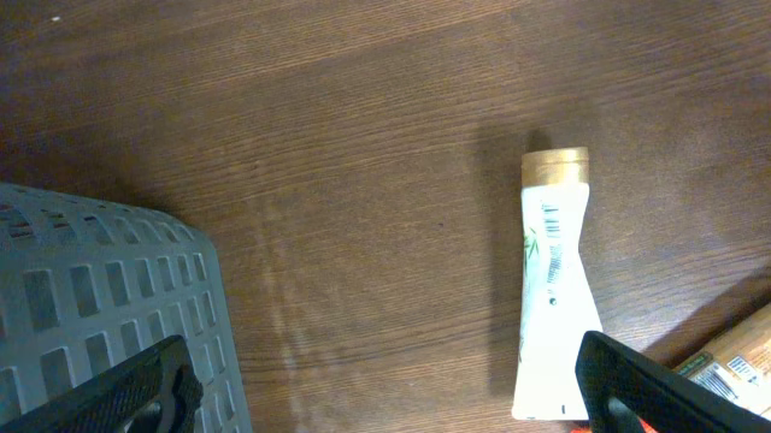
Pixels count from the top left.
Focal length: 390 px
Query: What would the coordinates of the white tube be in the camera's reference frame (x right, y down, z forward), in centimeters?
Result: (13.2, 7.4, 29.7)
